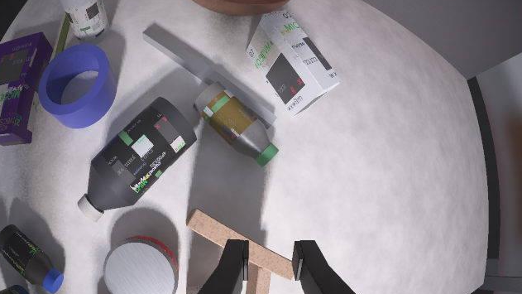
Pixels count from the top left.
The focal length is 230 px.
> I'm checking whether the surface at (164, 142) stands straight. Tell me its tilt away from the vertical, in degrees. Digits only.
58
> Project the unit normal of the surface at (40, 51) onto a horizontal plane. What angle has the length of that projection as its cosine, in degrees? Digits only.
0
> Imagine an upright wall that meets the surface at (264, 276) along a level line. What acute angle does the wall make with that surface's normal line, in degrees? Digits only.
0
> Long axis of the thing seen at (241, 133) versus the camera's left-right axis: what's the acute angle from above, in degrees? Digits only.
42
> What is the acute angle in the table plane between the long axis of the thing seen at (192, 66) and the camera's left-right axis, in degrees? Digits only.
34
